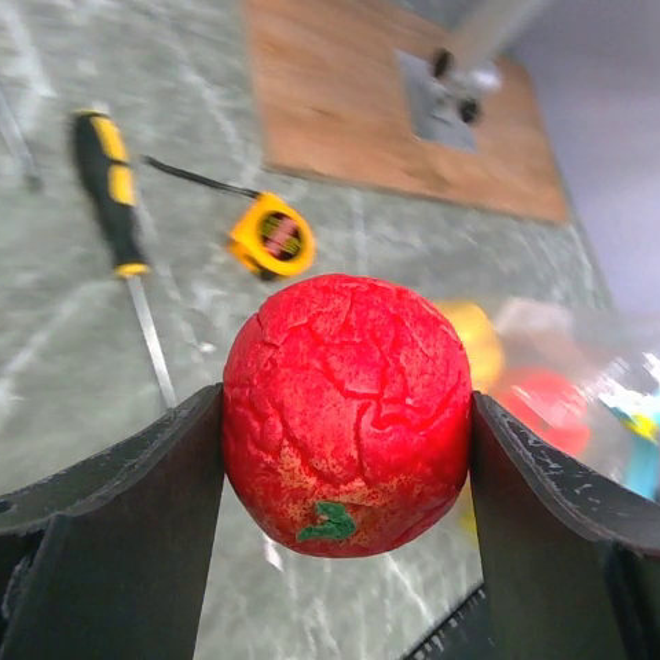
To fit around the red fruit, the fingers should spread 5.4 cm.
